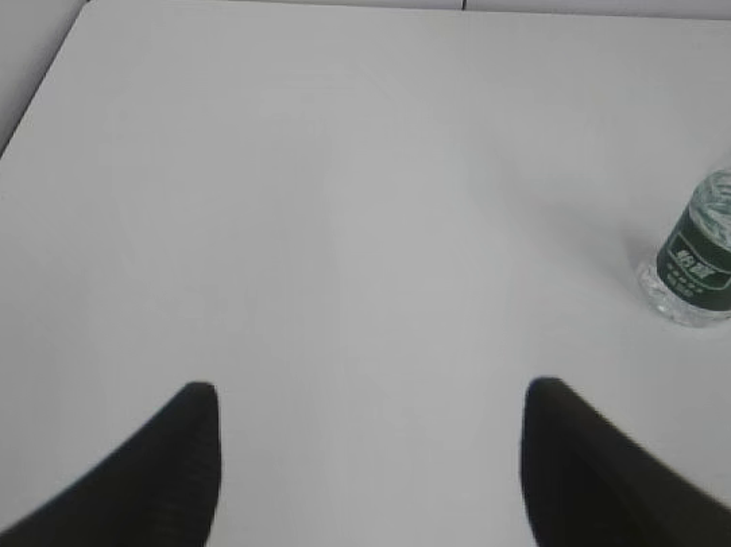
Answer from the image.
**Question:** I'm wondering how far the point at (598,252) is from the bottle at pixel (716,258). In m, please. Round it. Format: JSON
**Answer:** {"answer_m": 0.09}

**Question:** I'm wondering how far the point at (138,392) is from the point at (687,288). In m, please. Round it. Format: JSON
**Answer:** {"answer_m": 0.34}

**Question:** I'm wondering how far the point at (376,216) is from the point at (448,266). In m, please. Round it. Format: JSON
**Answer:** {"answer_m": 0.07}

**Question:** I'm wondering how far the point at (22,19) is from the point at (437,334). In m, please. Round it. Format: JSON
**Answer:** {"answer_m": 0.46}

**Question:** what depth is the bottle at pixel (716,258) at
In m, please. Round it. Format: JSON
**Answer:** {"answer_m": 0.40}

**Question:** the camera and the point at (687,288) less than 0.8 m apart? Format: JSON
**Answer:** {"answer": true}

**Question:** Looking at this photo, would you say the point at (138,392) is nearer to the camera than the point at (598,252)? Format: JSON
**Answer:** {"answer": true}

**Question:** When you look at this picture and think about how far things are from the camera, which would you say is nearer, the point at (22,19) or the point at (448,266)? Format: JSON
**Answer:** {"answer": "point at (448,266)"}

